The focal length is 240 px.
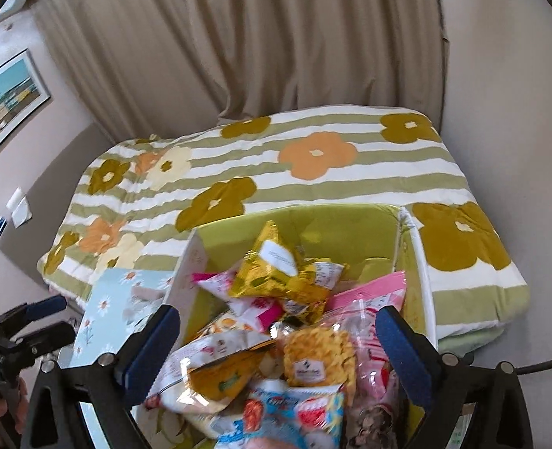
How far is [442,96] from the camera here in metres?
0.858

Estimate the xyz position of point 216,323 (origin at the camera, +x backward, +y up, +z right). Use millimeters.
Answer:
(-253, -113, -69)

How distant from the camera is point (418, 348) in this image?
68 millimetres

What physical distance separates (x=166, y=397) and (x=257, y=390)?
0.086m

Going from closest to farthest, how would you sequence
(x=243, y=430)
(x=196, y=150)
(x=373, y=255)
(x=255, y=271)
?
(x=243, y=430)
(x=255, y=271)
(x=373, y=255)
(x=196, y=150)

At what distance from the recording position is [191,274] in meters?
0.267

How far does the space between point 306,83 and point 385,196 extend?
81.5cm

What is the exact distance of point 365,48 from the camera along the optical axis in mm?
884

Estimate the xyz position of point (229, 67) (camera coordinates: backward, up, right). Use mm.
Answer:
(-1023, 813, -235)

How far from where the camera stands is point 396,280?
223 millimetres

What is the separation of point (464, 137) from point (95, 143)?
2173mm

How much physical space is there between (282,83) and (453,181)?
983mm

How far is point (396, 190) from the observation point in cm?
64.1

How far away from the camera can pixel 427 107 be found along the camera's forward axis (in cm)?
95.4

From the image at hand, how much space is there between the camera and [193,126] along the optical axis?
1428 mm

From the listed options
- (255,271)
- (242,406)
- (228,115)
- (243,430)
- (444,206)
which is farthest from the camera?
(228,115)

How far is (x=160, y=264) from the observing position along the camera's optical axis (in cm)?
66.7

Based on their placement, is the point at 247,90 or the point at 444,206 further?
the point at 247,90

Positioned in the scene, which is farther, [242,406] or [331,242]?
[331,242]

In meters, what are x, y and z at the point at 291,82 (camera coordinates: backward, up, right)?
(-1.133, 0.775, 0.083)

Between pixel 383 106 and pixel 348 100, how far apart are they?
0.194 metres

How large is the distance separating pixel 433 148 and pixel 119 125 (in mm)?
1871

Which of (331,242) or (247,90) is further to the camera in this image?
(247,90)
